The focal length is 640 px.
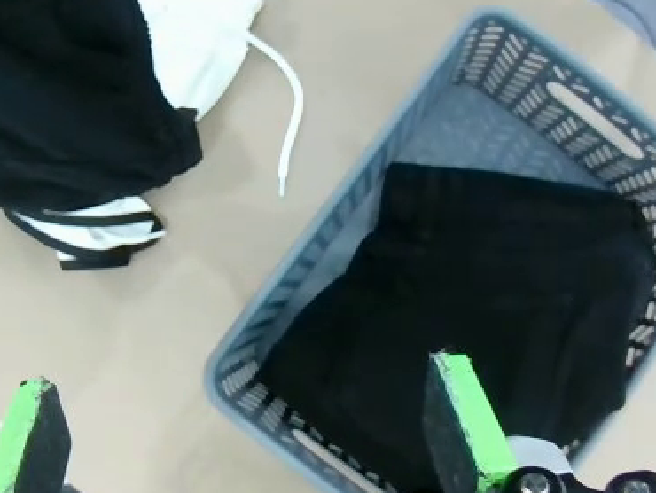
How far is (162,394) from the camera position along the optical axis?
49.9 cm

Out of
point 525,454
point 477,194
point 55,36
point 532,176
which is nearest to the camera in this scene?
point 525,454

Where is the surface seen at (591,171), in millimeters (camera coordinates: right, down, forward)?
(209, -58, 481)

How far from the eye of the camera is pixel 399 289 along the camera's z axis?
1.435 feet

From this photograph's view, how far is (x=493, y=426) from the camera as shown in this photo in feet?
0.365

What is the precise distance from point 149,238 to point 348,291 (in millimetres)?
164

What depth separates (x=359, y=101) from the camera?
0.503 meters

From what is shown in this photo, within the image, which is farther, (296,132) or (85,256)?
(296,132)

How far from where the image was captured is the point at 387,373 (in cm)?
38.0

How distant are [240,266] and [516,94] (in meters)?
0.249

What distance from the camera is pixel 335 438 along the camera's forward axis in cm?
40.4

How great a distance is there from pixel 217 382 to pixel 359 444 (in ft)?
0.317

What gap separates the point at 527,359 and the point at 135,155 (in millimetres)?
246

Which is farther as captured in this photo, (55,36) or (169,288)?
(169,288)

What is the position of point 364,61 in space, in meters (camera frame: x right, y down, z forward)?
(0.031, -0.148, 0.504)

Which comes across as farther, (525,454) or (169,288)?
(169,288)

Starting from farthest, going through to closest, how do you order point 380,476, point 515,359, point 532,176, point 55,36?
1. point 532,176
2. point 380,476
3. point 515,359
4. point 55,36

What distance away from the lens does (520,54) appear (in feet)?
1.331

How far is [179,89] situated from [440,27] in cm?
21.7

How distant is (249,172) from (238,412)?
0.203 m

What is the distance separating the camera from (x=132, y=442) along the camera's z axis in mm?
498

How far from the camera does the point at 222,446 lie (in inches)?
19.53

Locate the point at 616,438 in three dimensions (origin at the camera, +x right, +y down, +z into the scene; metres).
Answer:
(0.241, 0.160, 0.485)
